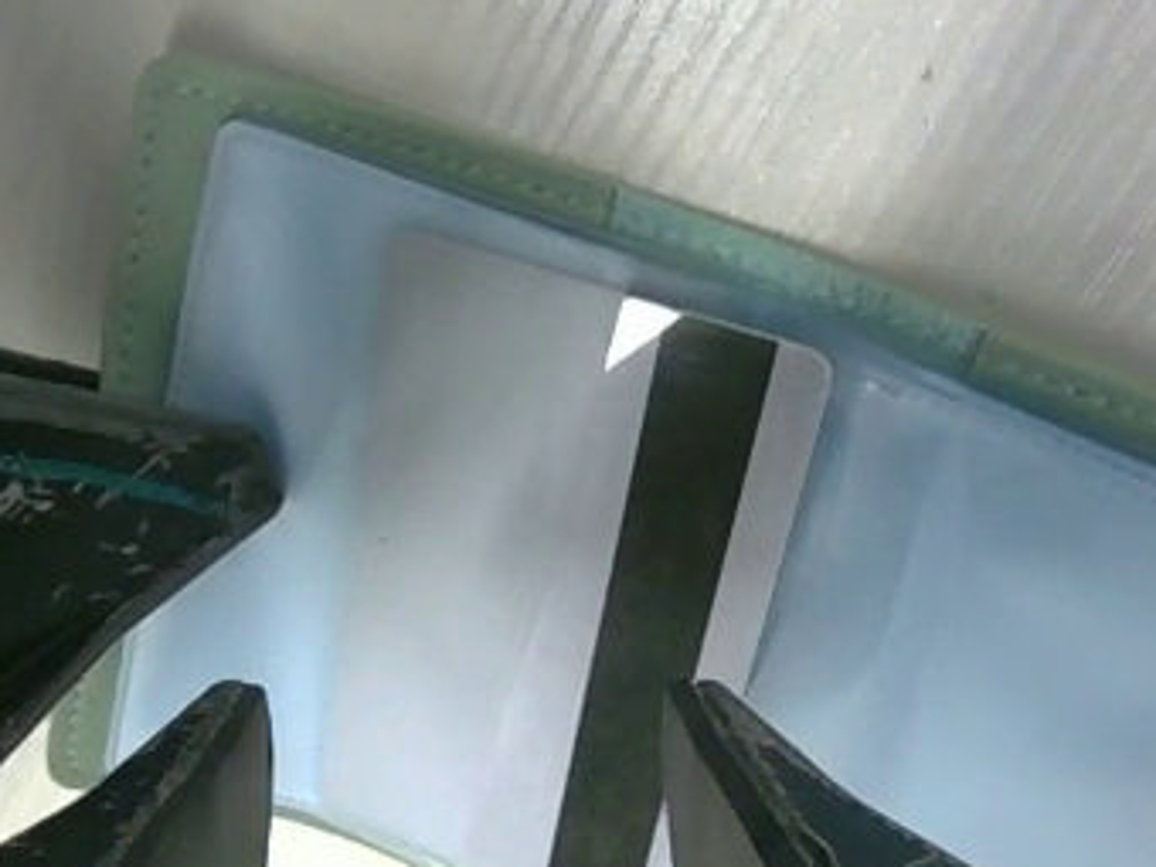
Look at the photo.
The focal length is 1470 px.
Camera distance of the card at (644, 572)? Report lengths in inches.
Around 7.2 inches.

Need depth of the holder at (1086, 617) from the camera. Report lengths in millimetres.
Around 167 millimetres.

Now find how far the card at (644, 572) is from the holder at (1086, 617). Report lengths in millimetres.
Around 51 millimetres.

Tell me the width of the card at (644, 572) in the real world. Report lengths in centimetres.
Around 5.6 centimetres.

